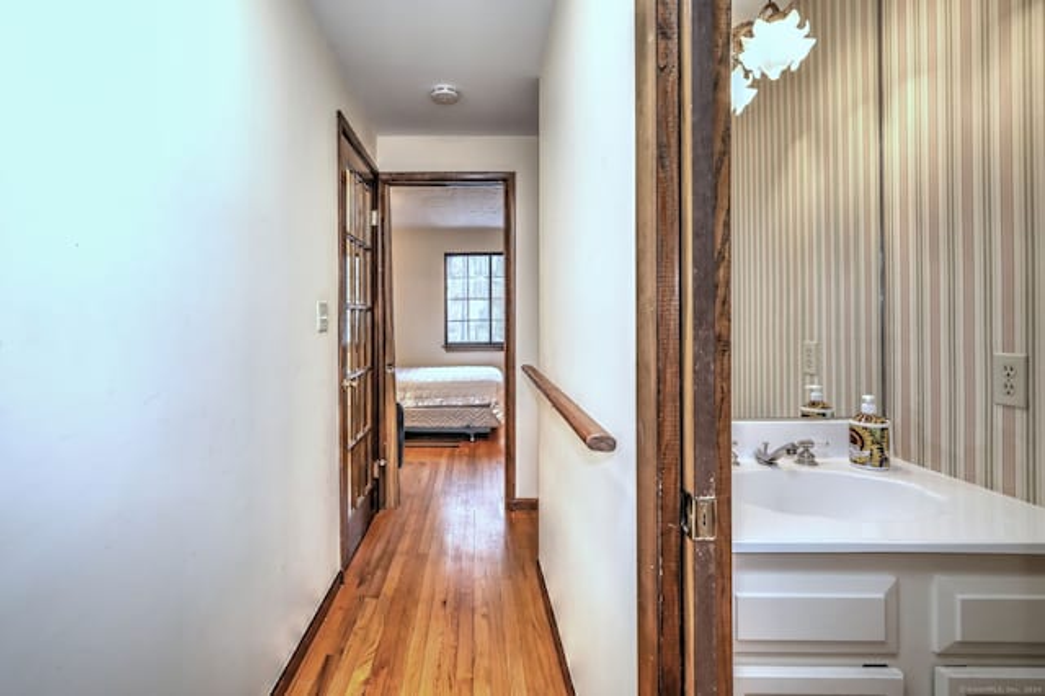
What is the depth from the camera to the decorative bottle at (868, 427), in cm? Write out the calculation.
Edges: (868, 394), (868, 468)
Actual span across the view ≈ 19.8 cm
Span in the image = 468 − 394 = 74 px
Focal length ≈ 530 px
Depth = focal length × actual span / span in the image = 530 × 19.8 / 74 = 141.8 cm
